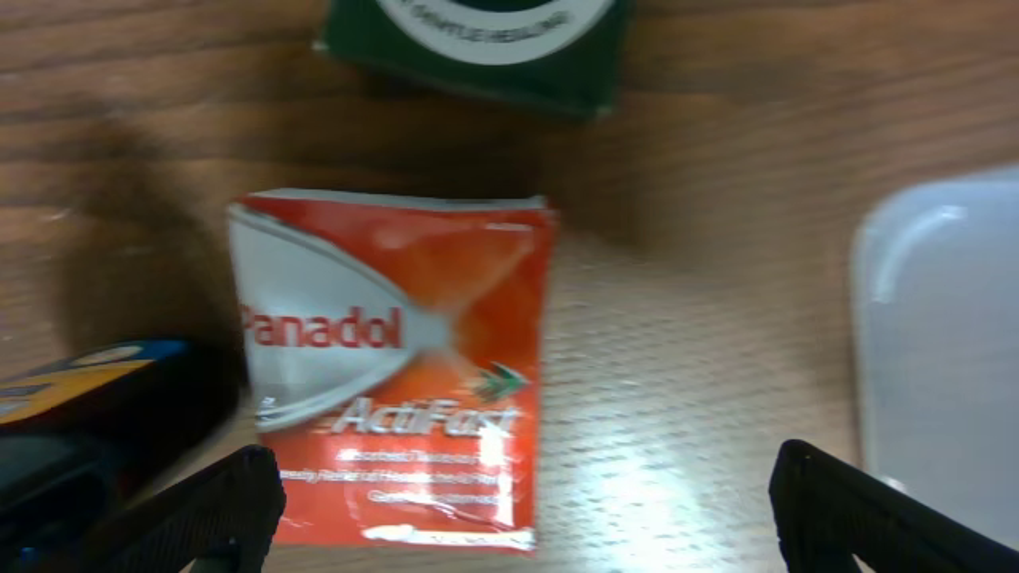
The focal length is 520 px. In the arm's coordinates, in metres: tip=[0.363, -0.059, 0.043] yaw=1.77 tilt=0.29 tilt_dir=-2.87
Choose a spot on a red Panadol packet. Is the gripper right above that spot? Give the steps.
Red Panadol packet: pixel (390, 284)
Where the gripper would land: (510, 428)
Gap right in the image ≈ -0.025 m
Gap up in the image ≈ 0.033 m
Image right, in the arm's axes = (cos(yaw), sin(yaw)) = (cos(1.77), sin(1.77)) = (-0.198, 0.980)
Image up, in the arm's axes = (-sin(yaw), cos(yaw)) = (-0.980, -0.198)
Move = gap right × image right + gap up × image up = -0.025 × (-0.198, 0.980) + 0.033 × (-0.980, -0.198) = (-0.027, -0.031) m
Goal = tip + move = (0.363, -0.059) + (-0.027, -0.031) = (0.336, -0.090) m
Length of the move = √((-0.027)² + (-0.031)²) = 0.041 m
Lined up (within 0.02 m)? 0.041 ≥ 0.02, so no
